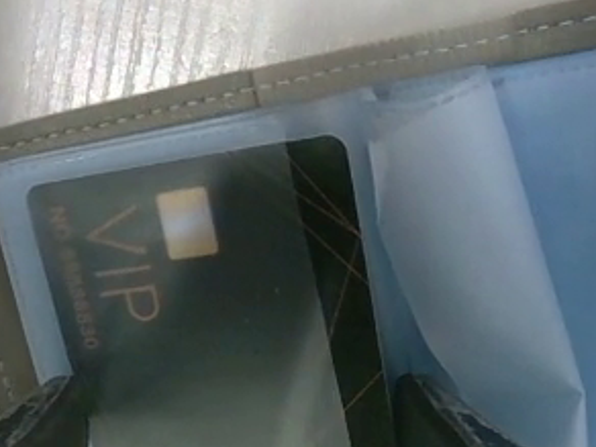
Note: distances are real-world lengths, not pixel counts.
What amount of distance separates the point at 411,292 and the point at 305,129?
0.031 m

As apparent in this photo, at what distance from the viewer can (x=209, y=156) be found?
0.463ft

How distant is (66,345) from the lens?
15.0 cm

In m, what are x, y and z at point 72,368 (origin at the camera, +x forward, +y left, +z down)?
(0.151, 0.039, 0.025)

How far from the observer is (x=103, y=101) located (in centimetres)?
14.8

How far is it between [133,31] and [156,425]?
6.7 centimetres

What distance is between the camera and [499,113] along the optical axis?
13.6 cm

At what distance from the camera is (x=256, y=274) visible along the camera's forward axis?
0.470ft

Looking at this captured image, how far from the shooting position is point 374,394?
0.474ft

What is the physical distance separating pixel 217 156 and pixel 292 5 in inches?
1.04

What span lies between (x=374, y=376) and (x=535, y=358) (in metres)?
0.025

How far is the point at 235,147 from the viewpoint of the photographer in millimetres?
141

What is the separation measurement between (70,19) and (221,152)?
0.112 feet

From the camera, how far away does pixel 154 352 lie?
0.148m

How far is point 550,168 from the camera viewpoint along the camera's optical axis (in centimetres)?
13.7

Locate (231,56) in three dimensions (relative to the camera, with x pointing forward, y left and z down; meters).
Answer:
(0.144, 0.011, -0.027)

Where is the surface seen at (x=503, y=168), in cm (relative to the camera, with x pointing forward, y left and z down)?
(13.6, -3.1, -0.8)

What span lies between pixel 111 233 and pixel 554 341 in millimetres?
73
